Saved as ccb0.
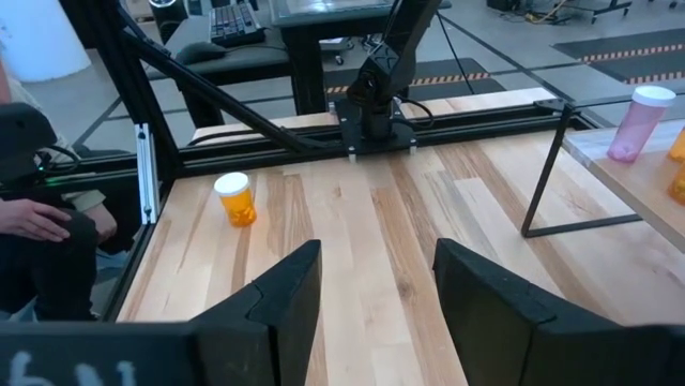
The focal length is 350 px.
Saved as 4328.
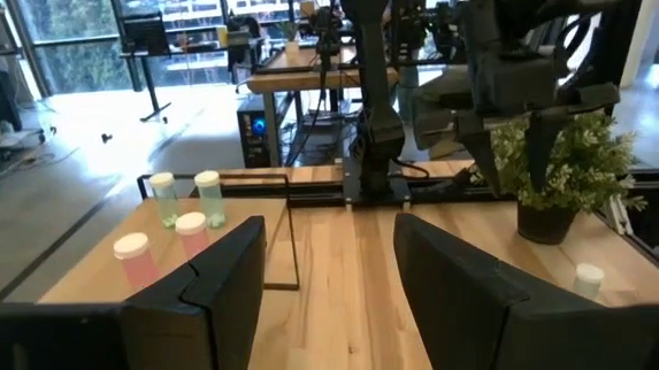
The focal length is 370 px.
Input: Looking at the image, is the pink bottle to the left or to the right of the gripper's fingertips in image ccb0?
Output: right
